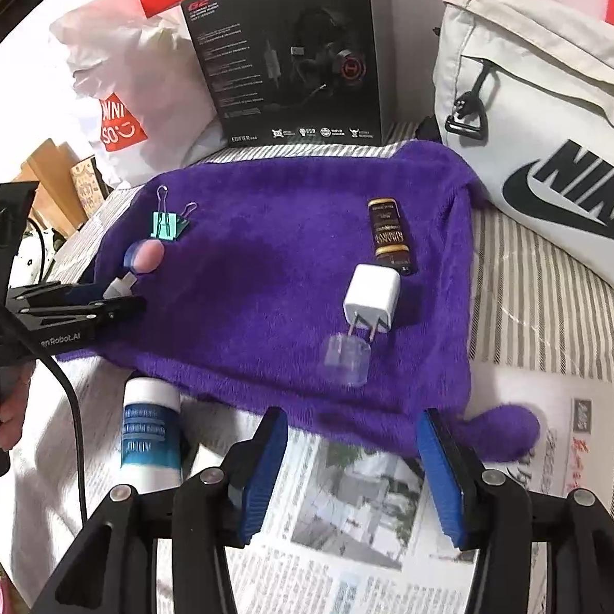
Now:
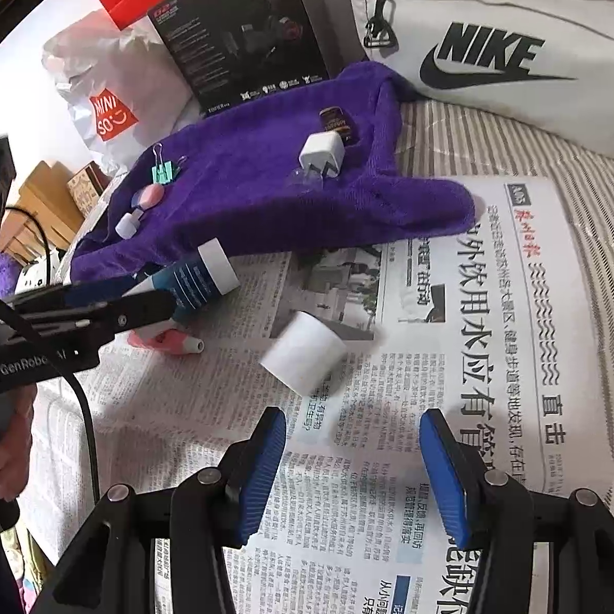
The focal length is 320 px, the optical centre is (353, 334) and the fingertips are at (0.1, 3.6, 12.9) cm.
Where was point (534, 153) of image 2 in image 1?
[603, 332]
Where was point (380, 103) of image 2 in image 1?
[456, 231]
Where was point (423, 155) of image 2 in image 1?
[490, 315]
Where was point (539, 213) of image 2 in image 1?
[594, 446]
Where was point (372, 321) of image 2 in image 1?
[403, 552]
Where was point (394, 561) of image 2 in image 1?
out of view
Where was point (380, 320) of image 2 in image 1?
[412, 551]
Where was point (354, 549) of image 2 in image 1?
out of view
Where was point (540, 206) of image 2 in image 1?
[598, 437]
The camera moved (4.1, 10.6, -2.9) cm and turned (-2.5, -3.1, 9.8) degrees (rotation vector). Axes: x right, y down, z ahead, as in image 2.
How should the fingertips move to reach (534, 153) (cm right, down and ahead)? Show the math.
In image 1: (603, 332)
Lens distortion: too large to triangulate
Estimated depth: about 19.9 cm
Right of the camera: about 14.8 cm
Down from the camera: about -14.8 cm
From the fingertips = (right, down, depth) - fingertips = (14.8, -14.8, 19.9) - (0.1, 3.6, 12.9) = (14.7, -18.4, 7.0) cm
Is that point where the fingertips would close? no
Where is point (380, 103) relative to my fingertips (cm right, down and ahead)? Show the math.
In image 1: (456, 231)
Lens distortion: too large to triangulate
Estimated depth: about 21.5 cm
Right of the camera: about 2.3 cm
Down from the camera: about -19.2 cm
From the fingertips = (right, down, depth) - fingertips = (2.3, -19.2, 21.5) - (0.1, 3.6, 12.9) = (2.2, -22.8, 8.6) cm
Is that point where the fingertips would close? no
